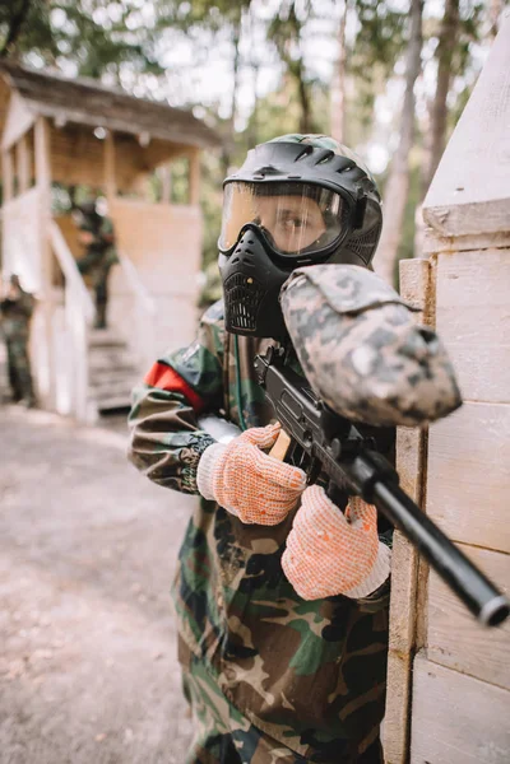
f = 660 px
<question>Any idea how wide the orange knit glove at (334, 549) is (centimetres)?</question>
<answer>Roughly 12.6 centimetres</answer>
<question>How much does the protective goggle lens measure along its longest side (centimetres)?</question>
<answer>Roughly 17.1 centimetres</answer>
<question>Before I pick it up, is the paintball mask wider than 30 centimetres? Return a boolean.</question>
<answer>False</answer>
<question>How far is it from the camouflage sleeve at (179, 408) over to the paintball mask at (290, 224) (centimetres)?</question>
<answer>Roughly 34.1 centimetres</answer>
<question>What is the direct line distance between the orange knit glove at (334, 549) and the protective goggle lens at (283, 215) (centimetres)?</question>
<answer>Roughly 46.1 centimetres</answer>
